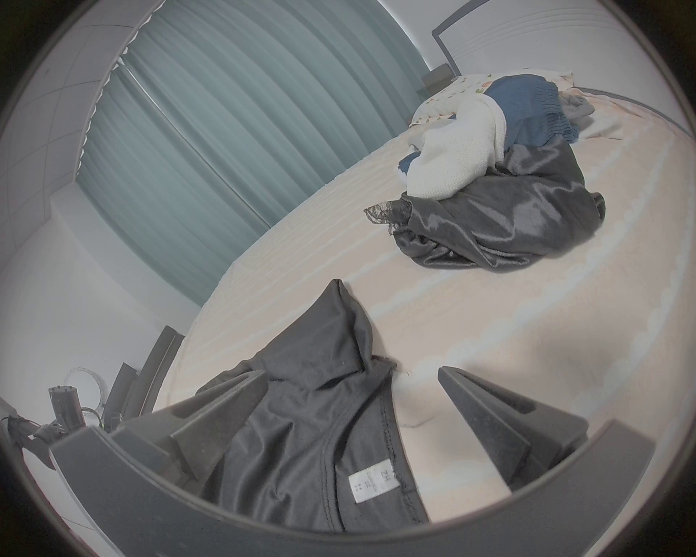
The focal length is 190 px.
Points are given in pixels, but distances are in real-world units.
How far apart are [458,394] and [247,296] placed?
554 millimetres

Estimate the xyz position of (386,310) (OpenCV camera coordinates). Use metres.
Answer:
(0.040, 0.032, 0.188)

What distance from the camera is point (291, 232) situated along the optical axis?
683 mm

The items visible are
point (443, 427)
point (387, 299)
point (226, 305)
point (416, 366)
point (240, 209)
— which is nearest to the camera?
point (443, 427)

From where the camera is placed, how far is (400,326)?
0.17 metres

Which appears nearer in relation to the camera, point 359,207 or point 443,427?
point 443,427

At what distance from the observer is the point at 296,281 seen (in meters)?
0.36

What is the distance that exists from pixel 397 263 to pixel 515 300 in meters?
0.14

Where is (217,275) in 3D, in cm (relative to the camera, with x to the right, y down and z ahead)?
(-141.1, -3.4, 180.2)

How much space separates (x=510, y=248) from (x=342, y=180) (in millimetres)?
808

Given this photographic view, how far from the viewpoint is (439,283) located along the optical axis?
16.9 centimetres

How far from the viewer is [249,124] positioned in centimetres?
99.4

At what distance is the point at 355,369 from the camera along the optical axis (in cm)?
14.9

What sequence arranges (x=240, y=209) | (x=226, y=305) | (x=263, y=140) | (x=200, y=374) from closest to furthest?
1. (x=200, y=374)
2. (x=226, y=305)
3. (x=263, y=140)
4. (x=240, y=209)

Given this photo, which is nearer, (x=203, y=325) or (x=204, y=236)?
(x=203, y=325)

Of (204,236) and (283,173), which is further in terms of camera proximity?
(204,236)

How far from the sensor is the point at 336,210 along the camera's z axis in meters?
0.52

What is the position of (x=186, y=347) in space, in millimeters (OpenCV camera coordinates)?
(-737, 312, 669)

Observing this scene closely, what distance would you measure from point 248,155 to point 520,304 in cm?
162.1

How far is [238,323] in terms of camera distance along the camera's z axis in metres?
0.42

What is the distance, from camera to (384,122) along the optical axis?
1059 millimetres

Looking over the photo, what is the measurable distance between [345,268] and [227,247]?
1.77m

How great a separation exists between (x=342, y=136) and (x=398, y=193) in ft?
3.67
